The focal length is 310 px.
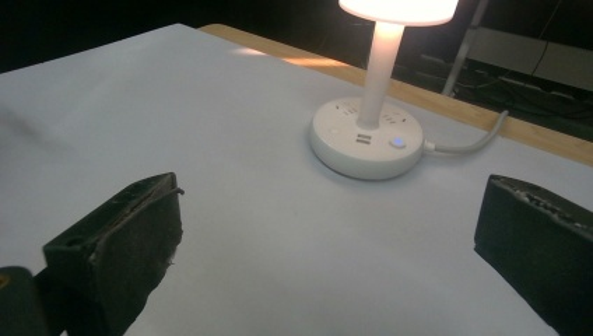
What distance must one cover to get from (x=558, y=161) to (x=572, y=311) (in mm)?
362

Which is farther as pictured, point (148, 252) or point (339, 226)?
point (339, 226)

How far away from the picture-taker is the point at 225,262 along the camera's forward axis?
228mm

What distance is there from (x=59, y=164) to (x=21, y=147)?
0.183ft

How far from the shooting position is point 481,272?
0.229 m

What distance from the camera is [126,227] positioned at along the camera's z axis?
6.4 centimetres

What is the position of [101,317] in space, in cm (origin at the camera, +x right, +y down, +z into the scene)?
(-3.7, 2.8, 5.7)

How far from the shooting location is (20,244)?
232 millimetres

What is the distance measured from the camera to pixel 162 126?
13.84 inches

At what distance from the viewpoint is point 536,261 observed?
0.223 feet

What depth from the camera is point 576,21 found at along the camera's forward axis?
1482mm

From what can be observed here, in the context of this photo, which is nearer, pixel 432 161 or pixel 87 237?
pixel 87 237

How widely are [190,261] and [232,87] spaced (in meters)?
0.271

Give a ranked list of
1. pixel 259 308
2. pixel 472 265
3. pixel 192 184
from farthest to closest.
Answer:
pixel 192 184 → pixel 472 265 → pixel 259 308

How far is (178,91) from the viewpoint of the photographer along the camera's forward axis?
41.2cm

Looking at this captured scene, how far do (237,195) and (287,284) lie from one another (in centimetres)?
9.8

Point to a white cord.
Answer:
[465,149]

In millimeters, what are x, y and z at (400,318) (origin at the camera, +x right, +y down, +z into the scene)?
(70, 101, 202)
